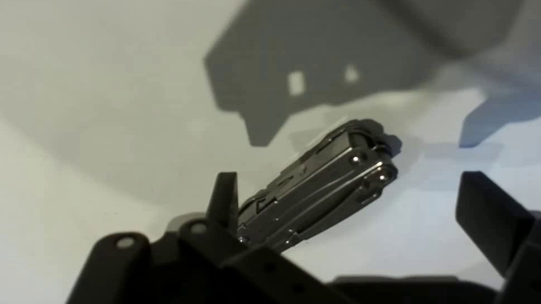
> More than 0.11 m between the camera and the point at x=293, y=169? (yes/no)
yes
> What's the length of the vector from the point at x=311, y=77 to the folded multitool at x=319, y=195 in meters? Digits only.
0.052
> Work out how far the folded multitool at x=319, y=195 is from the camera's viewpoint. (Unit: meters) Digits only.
0.179
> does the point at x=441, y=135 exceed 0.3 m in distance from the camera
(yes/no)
no
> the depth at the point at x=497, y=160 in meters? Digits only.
0.192
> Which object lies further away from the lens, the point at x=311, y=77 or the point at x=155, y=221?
point at x=155, y=221
